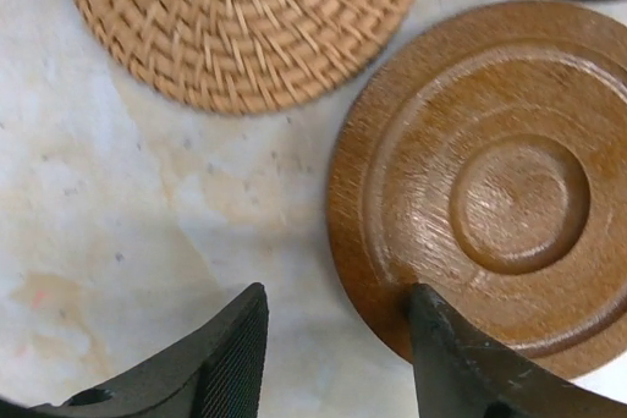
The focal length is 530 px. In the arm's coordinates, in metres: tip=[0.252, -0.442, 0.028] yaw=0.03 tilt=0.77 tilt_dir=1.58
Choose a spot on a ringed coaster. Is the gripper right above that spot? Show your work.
Ringed coaster: at (521, 171)
Going straight down, the gripper lands at: (336, 290)
Offset right in the image ~ 0.053 m
Offset up in the image ~ 0.035 m
Image right, in the arm's axes = (cos(yaw), sin(yaw)) = (cos(0.03), sin(0.03)) = (1.000, 0.030)
Image up, in the arm's axes = (-sin(yaw), cos(yaw)) = (-0.030, 1.000)
Move = offset right * image right + offset up * image up = 0.053 * (1.000, 0.030) + 0.035 * (-0.030, 1.000) = (0.052, 0.037) m
New position = tip + move = (0.252, -0.442) + (0.052, 0.037) = (0.304, -0.405) m
Length of the move = sqrt(0.052**2 + 0.037**2) = 0.064 m
Lined up (within 0.02 m)? 0.064 >= 0.02, so no
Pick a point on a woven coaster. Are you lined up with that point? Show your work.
Woven coaster: at (243, 21)
Going straight down, the gripper lands at: (336, 290)
Offset right in the image ~ -0.025 m
Offset up in the image ~ 0.076 m
Image right, in the arm's axes = (cos(yaw), sin(yaw)) = (cos(0.03), sin(0.03)) = (1.000, 0.030)
Image up, in the arm's axes = (-sin(yaw), cos(yaw)) = (-0.030, 1.000)
Move = offset right * image right + offset up * image up = -0.025 * (1.000, 0.030) + 0.076 * (-0.030, 1.000) = (-0.027, 0.075) m
New position = tip + move = (0.252, -0.442) + (-0.027, 0.075) = (0.225, -0.367) m
Length of the move = sqrt((-0.027)**2 + 0.075**2) = 0.080 m
Lined up (within 0.02 m)? 0.080 >= 0.02, so no
